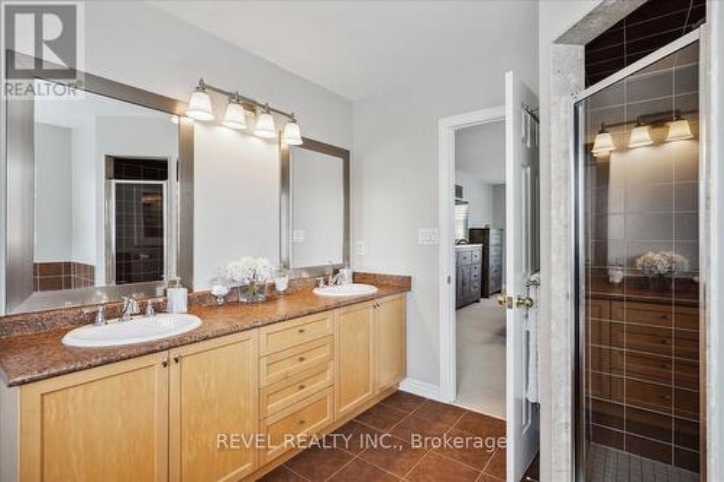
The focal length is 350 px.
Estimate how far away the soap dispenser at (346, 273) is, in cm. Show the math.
Edge pixels: (345, 264), (345, 285)
Actual span ≈ 17.5 cm
Span in pixels = 285 − 264 = 21 px
Distance from the camera = focal length × actual span ÷ span in pixels = 350 × 17.5 ÷ 21 = 291.7 cm
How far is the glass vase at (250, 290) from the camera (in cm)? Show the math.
Edge pixels: (238, 291), (267, 291)
Actual span ≈ 18.1 cm
Span in pixels = 267 − 238 = 29 px
Distance from the camera = focal length × actual span ÷ span in pixels = 350 × 18.1 ÷ 29 = 218.4 cm
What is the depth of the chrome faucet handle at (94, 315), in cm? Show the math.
Edge pixels: (82, 314), (107, 314)
Actual span ≈ 11.3 cm
Span in pixels = 107 − 82 = 25 px
Distance from the camera = focal length × actual span ÷ span in pixels = 350 × 11.3 ÷ 25 = 158.2 cm
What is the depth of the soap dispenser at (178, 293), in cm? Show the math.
Edge pixels: (177, 277), (177, 313)
Actual span ≈ 18.9 cm
Span in pixels = 313 − 277 = 36 px
Distance from the camera = focal length × actual span ÷ span in pixels = 350 × 18.9 ÷ 36 = 183.7 cm
